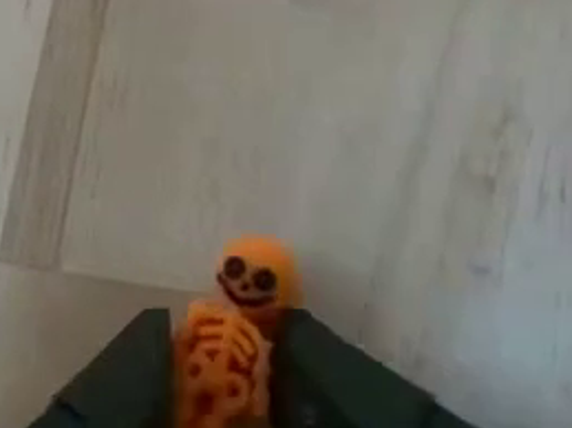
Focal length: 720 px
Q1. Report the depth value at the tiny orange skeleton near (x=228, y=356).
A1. 9.6 cm

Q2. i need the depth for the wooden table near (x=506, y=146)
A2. 10.8 cm

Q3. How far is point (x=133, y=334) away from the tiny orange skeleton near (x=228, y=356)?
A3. 1.3 cm

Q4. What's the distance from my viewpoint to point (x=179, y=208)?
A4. 11.0 cm

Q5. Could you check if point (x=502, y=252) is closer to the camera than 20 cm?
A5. Yes

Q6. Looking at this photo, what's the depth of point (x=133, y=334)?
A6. 9.4 cm

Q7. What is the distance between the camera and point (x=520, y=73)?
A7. 11.0 cm

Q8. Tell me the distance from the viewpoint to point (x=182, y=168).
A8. 11.1 cm

